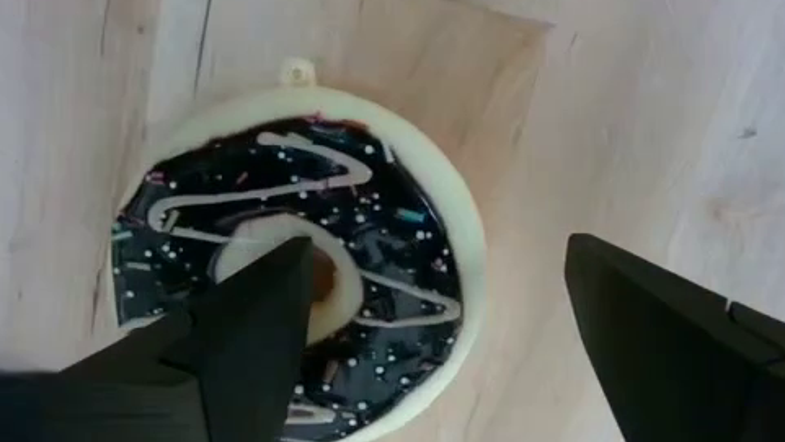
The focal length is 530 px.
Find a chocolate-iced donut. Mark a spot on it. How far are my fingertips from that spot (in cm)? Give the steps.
Where the fingertips would meet: at (455, 264), depth ≈ 10.9 cm
Chocolate-iced donut: at (301, 176), depth ≈ 10.0 cm
Ahead = object depth − fingertip depth = 10.0 − 10.9 = -0.9 cm
Right of the fingertips ≈ -3.0 cm
Down from the fingertips ≈ -1.8 cm
Distance = √(ahead² + right² + down²) = √((-0.9)² + (-3.0)² + (-1.8)²) = 3.6 cm
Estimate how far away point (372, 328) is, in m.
0.108
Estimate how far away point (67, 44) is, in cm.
12.5
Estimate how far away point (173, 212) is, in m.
0.102
